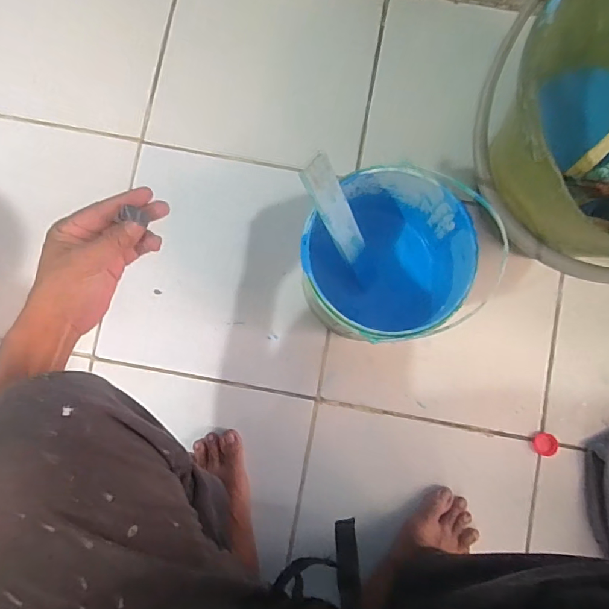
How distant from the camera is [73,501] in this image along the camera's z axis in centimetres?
26.5

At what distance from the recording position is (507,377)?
24.52 inches

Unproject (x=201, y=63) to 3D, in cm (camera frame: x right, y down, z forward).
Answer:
(-15.3, -35.7, 67.2)

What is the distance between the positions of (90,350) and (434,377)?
469 mm

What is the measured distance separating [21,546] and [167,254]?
0.420 m

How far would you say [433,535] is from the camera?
0.572m

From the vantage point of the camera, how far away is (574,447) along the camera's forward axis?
60.6cm

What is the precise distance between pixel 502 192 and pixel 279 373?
35.4cm

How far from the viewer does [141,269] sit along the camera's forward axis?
61.9 cm

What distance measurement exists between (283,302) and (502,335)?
0.306 metres

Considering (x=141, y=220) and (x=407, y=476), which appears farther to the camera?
(x=407, y=476)

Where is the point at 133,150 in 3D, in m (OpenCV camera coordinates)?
(-0.243, -0.219, 0.644)

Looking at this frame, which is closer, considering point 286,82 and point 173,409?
point 173,409

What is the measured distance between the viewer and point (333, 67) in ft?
2.210

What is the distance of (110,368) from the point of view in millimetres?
620

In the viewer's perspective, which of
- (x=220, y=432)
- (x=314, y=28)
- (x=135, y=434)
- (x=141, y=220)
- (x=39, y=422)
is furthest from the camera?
(x=314, y=28)

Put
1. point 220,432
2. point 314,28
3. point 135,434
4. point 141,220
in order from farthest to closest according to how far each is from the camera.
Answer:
point 314,28 > point 220,432 > point 141,220 > point 135,434

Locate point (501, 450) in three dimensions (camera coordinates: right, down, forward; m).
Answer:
(0.264, 0.196, 0.608)

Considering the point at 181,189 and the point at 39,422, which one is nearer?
the point at 39,422

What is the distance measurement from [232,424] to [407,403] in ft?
0.785

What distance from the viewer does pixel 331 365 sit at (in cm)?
62.0

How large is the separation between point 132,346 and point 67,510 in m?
0.380

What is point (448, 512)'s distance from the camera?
1.924 ft
